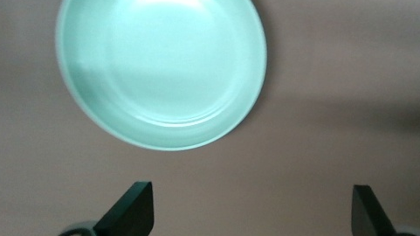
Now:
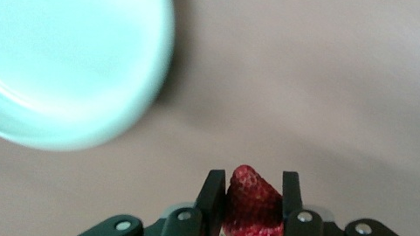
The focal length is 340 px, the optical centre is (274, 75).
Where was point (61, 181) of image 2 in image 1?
[214, 172]
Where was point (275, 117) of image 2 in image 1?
[351, 65]
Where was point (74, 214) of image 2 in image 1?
[231, 192]
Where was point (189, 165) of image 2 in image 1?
[302, 124]
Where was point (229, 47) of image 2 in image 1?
[302, 29]
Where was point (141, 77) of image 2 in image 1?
[254, 71]
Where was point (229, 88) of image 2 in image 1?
[312, 58]
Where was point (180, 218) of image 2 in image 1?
on the gripper
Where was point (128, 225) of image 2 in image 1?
on the gripper
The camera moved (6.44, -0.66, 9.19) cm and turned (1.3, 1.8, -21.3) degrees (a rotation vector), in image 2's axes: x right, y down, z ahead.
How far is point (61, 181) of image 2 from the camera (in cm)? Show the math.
In image 1: (214, 172)
Lens distortion: small
Corrected for the turn = (214, 172) rotated by (-1.3, -1.8, 21.3) degrees = (170, 150)
Parallax in x = 170 - 61 = 109 px
Pixels from centre = 170 - 274 = -104 px
Depth = (focal length · move right - pixels from centre · move ahead) / parallax = (340 · 6.44 - (-104) · 9.19) / 109 = (2189.6 - (-955.76)) / 109 = 3145.36 / 109 = 28.9 cm
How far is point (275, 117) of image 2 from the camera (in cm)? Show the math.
In image 1: (351, 65)
Lens distortion: small
Corrected for the turn = (351, 65) rotated by (-1.3, -1.8, 21.3) degrees = (337, 99)
Parallax in x = 337 - 275 = 62 px
Pixels from centre = 337 - 274 = 63 px
Depth = (focal length · move right - pixels from centre · move ahead) / parallax = (340 · 6.44 - 63 · 9.19) / 62 = (2189.6 - 578.97) / 62 = 1610.63 / 62 = 26.0 cm
